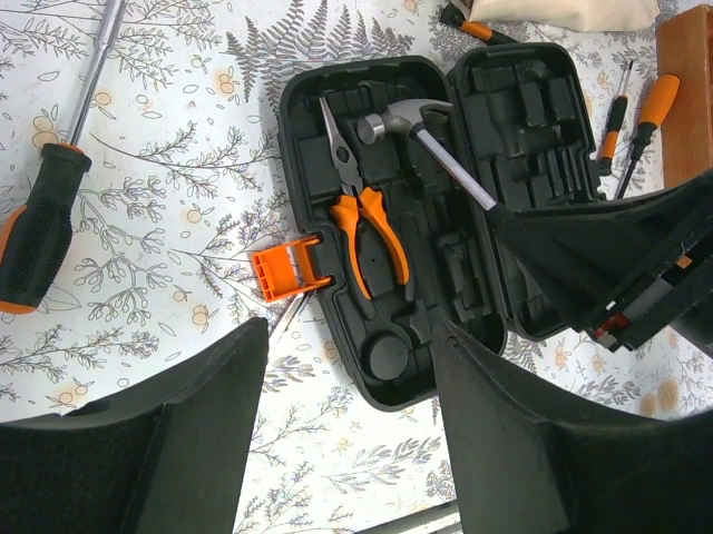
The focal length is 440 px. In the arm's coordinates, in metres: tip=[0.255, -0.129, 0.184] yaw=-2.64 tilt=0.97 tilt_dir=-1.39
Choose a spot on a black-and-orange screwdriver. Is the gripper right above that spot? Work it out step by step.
Black-and-orange screwdriver: at (36, 236)
Where the gripper would land: (248, 304)
Gap right in the picture ≈ -0.119 m
Gap up in the picture ≈ 0.039 m
Picture right, in the arm's axes = (cos(yaw), sin(yaw)) = (cos(-2.64), sin(-2.64)) = (-0.877, -0.481)
Picture up, in the arm's axes = (-sin(yaw), cos(yaw)) = (0.481, -0.877)
Move = gap right × picture right + gap up × picture up = -0.119 × (-0.877, -0.481) + 0.039 × (0.481, -0.877) = (0.123, 0.023) m
Goal = tip + move = (0.255, -0.129) + (0.123, 0.023) = (0.378, -0.106) m
Distance to move = √(0.123² + 0.023²) = 0.125 m
Lined up (within 0.02 m)? 0.125 ≥ 0.02, so no
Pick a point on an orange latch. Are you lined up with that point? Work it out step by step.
Orange latch: at (279, 278)
Where the gripper would land: (248, 304)
Gap right in the picture ≈ 0.020 m
Gap up in the picture ≈ 0.018 m
Picture right, in the arm's axes = (cos(yaw), sin(yaw)) = (cos(-2.64), sin(-2.64)) = (-0.877, -0.481)
Picture up, in the arm's axes = (-sin(yaw), cos(yaw)) = (0.481, -0.877)
Move = gap right × picture right + gap up × picture up = 0.020 × (-0.877, -0.481) + 0.018 × (0.481, -0.877) = (-0.009, -0.025) m
Goal = tip + move = (0.255, -0.129) + (-0.009, -0.025) = (0.246, -0.154) m
Distance to move = √((-0.009)² + (-0.025)²) = 0.027 m
Lined up (within 0.02 m)? 0.027 ≥ 0.02, so no
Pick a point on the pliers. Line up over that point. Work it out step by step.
Pliers: at (360, 200)
Where the gripper would land: (248, 304)
Gap right in the picture ≈ 0.074 m
Gap up in the picture ≈ 0.075 m
Picture right, in the arm's axes = (cos(yaw), sin(yaw)) = (cos(-2.64), sin(-2.64)) = (-0.877, -0.481)
Picture up, in the arm's axes = (-sin(yaw), cos(yaw)) = (0.481, -0.877)
Move = gap right × picture right + gap up × picture up = 0.074 × (-0.877, -0.481) + 0.075 × (0.481, -0.877) = (-0.029, -0.101) m
Goal = tip + move = (0.255, -0.129) + (-0.029, -0.101) = (0.226, -0.230) m
Distance to move = √((-0.029)² + (-0.101)²) = 0.105 m
Lined up to begin with (within 0.02 m)? 0.105 ≥ 0.02, so no
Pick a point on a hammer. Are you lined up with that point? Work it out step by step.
Hammer: at (402, 119)
Where the gripper would land: (248, 304)
Gap right in the picture ≈ 0.103 m
Gap up in the picture ≈ 0.135 m
Picture right, in the arm's axes = (cos(yaw), sin(yaw)) = (cos(-2.64), sin(-2.64)) = (-0.877, -0.481)
Picture up, in the arm's axes = (-sin(yaw), cos(yaw)) = (0.481, -0.877)
Move = gap right × picture right + gap up × picture up = 0.103 × (-0.877, -0.481) + 0.135 × (0.481, -0.877) = (-0.025, -0.168) m
Goal = tip + move = (0.255, -0.129) + (-0.025, -0.168) = (0.230, -0.297) m
Distance to move = √((-0.025)² + (-0.168)²) = 0.170 m
Lined up (within 0.02 m)? 0.170 ≥ 0.02, so no
